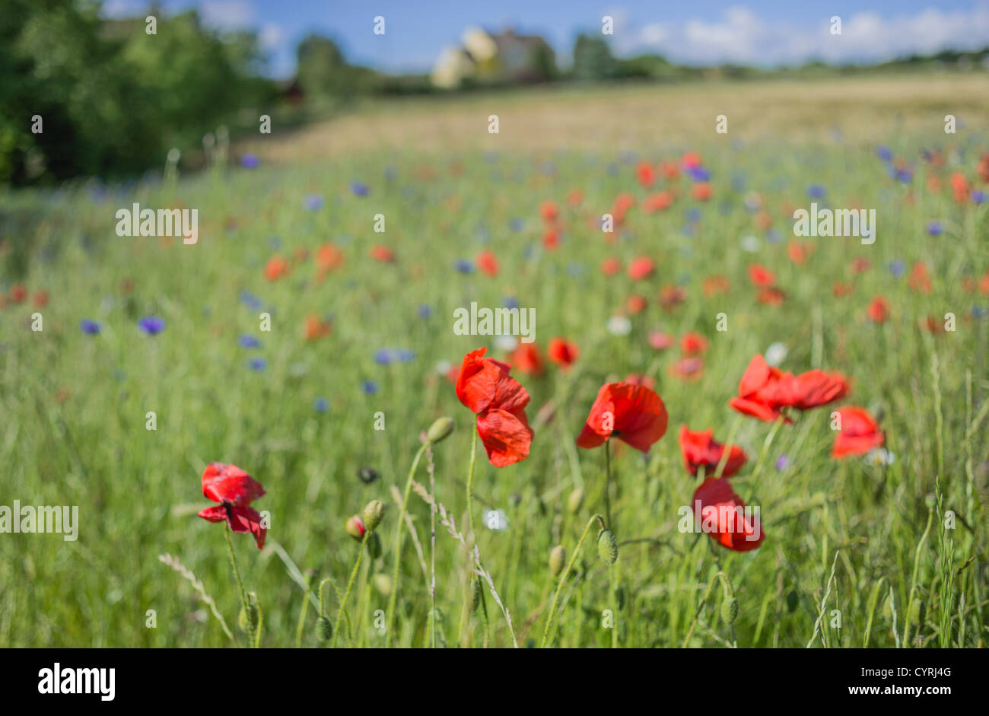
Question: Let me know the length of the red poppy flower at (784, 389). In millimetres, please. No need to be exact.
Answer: 85 mm.

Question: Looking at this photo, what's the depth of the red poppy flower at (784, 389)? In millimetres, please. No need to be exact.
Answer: 577 mm.

